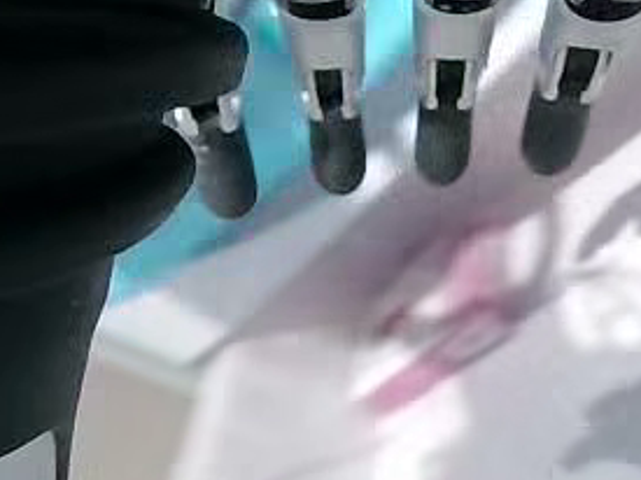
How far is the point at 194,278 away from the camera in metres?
0.345

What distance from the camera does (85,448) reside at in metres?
0.585

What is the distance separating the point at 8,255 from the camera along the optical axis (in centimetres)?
4.9

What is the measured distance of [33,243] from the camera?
50 millimetres

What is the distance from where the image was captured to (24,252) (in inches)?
1.97
